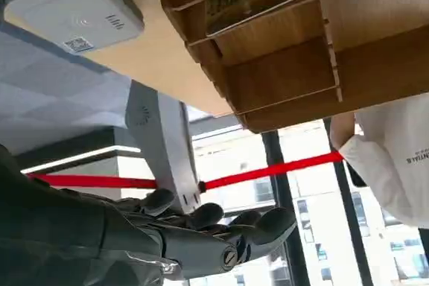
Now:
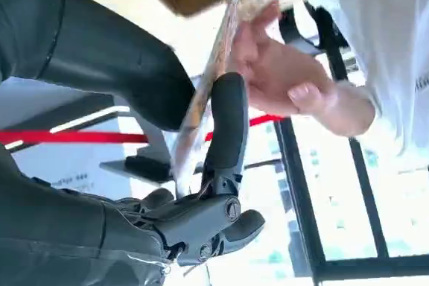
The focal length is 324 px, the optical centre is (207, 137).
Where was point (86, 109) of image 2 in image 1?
[85, 145]
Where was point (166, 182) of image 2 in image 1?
hidden
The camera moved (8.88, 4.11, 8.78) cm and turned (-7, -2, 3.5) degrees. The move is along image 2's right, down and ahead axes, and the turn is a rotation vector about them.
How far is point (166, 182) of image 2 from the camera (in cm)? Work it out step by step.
In image 1: hidden, so can't triangulate
Depth ≈ 122.2 cm
